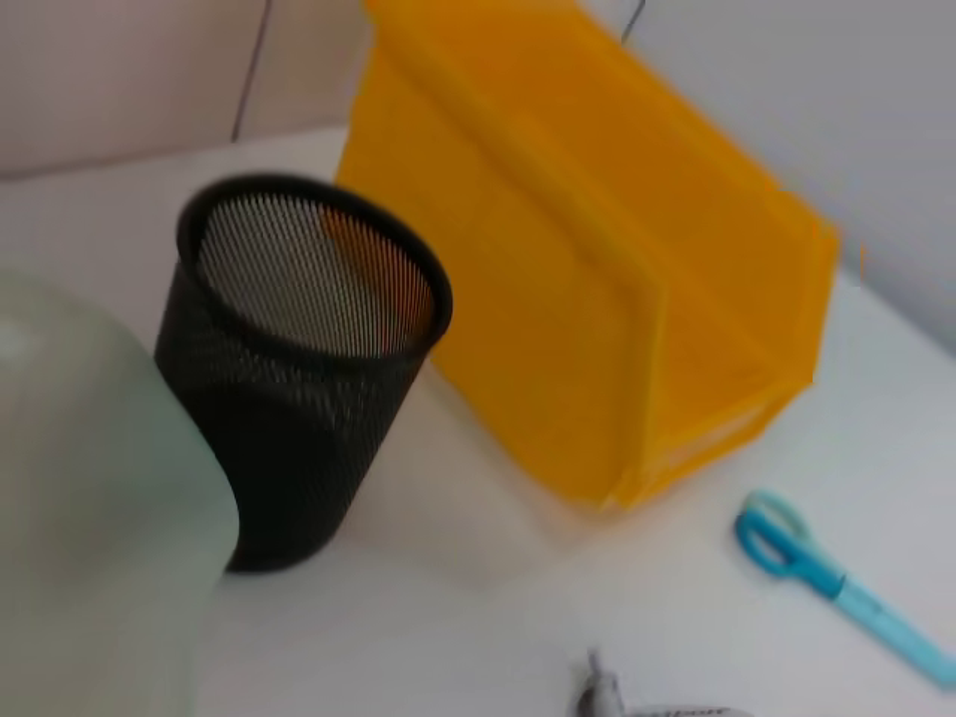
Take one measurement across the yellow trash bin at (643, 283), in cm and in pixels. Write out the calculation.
Physical size ~ 23.7 cm
Edges: (365, 76), (765, 424)
Size in pixels = sqrt((765 - 365)**2 + (424 - 76)**2) = 530 px
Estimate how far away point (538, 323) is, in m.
0.356
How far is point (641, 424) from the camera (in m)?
0.326
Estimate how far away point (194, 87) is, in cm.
43.4
